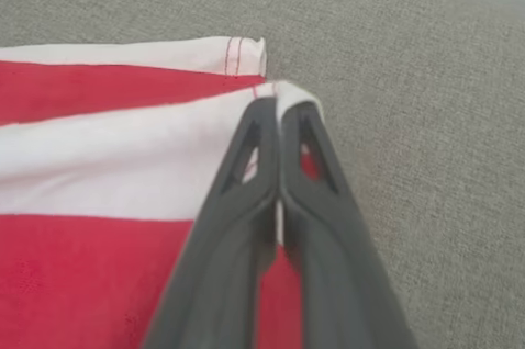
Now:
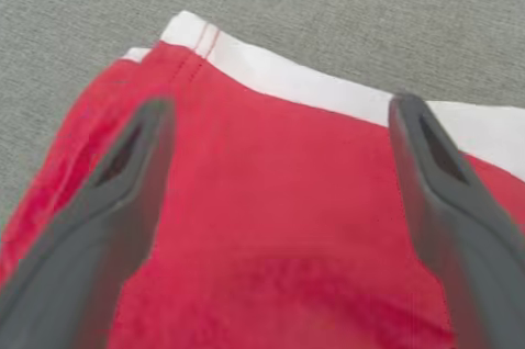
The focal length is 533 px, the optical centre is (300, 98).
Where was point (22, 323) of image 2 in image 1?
on the gripper
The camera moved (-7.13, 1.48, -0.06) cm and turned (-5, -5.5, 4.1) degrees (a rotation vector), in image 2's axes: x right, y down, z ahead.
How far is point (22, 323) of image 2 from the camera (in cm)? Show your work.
In image 1: it moves with the camera, so can't triangulate
Estimated depth ≈ 6.2 cm
